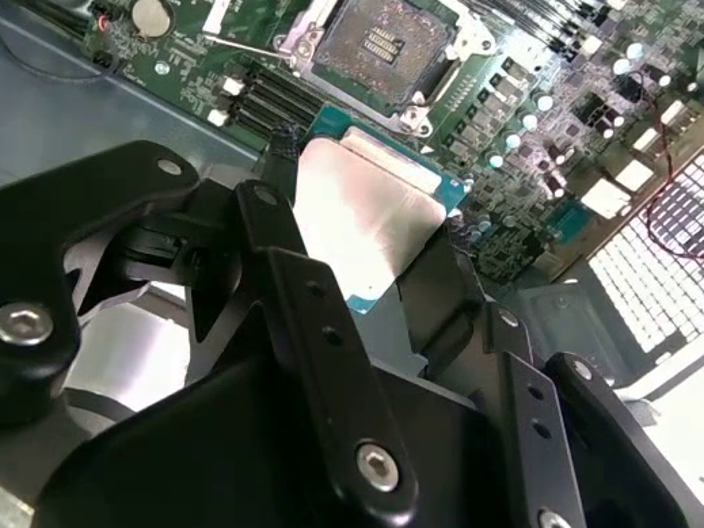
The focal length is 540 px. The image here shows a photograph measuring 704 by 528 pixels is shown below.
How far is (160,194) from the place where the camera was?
0.09 meters

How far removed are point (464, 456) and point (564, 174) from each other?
28.2 centimetres

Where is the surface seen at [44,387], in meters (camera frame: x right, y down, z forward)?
(-0.035, 0.014, 0.060)

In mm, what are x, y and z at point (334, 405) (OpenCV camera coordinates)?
(-2, 17, 67)

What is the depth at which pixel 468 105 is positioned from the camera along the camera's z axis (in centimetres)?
30.4

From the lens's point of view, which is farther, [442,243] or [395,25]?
[395,25]

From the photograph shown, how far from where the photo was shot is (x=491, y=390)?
0.313 feet

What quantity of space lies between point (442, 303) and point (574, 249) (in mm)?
227

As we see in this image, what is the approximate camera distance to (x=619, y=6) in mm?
272

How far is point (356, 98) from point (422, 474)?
0.847 ft

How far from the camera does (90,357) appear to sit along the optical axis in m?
0.36

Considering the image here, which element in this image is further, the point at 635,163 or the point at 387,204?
the point at 635,163

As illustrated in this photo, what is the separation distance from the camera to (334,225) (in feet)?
0.48

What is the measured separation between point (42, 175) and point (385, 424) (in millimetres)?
66

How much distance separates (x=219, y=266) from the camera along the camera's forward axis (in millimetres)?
104

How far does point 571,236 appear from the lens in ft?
1.11

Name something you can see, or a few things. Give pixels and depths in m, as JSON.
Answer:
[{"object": "cpu", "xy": [365, 215], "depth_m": 0.145}]

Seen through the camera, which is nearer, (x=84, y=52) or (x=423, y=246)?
(x=423, y=246)
